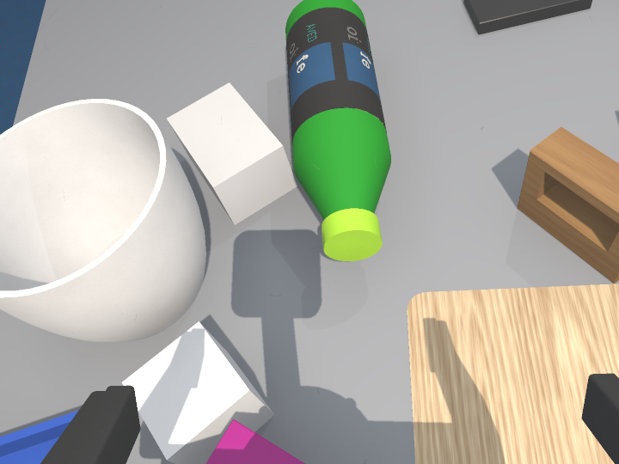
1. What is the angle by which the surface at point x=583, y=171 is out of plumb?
About 90 deg
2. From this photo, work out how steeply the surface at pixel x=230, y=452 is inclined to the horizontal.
About 0 deg
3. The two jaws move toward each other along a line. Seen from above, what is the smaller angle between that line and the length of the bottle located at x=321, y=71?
About 88 deg
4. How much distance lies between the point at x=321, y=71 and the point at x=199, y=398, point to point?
About 187mm
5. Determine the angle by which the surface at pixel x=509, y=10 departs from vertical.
About 89 deg
